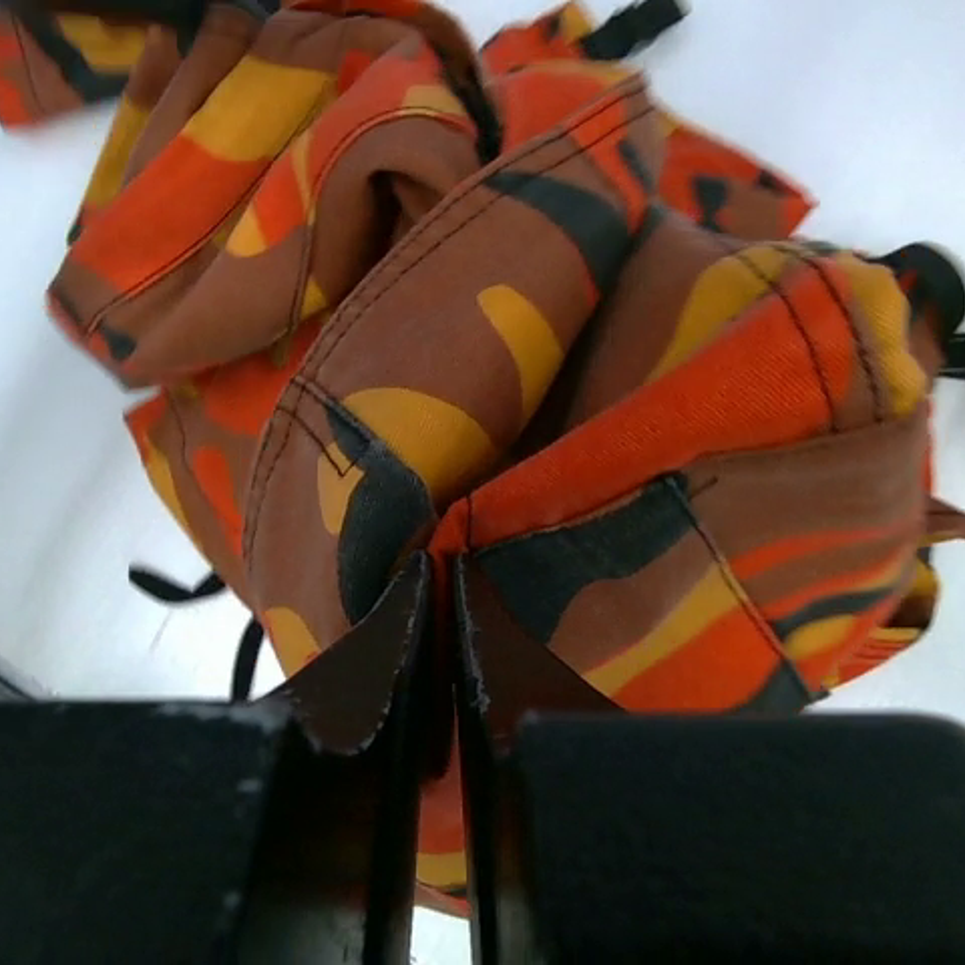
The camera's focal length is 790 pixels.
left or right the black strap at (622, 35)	right
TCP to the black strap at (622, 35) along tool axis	28.8 cm
